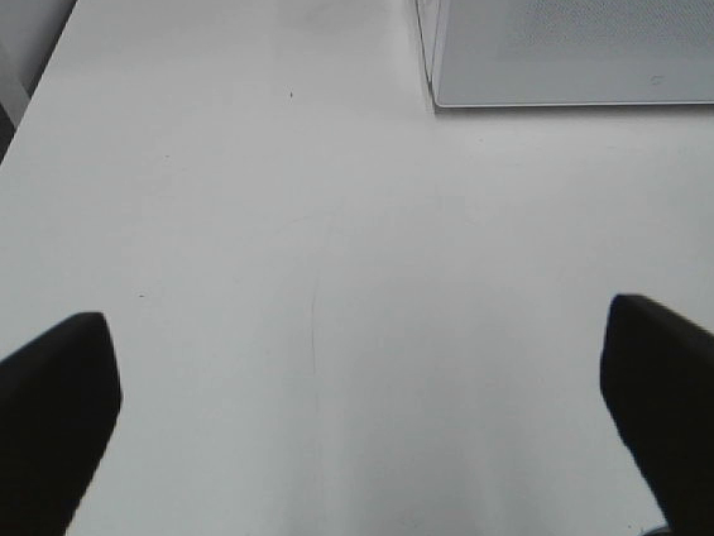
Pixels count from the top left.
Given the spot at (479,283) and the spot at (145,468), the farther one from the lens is the spot at (479,283).
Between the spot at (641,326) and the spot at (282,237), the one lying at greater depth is the spot at (282,237).
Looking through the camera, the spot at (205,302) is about 414 millimeters away.
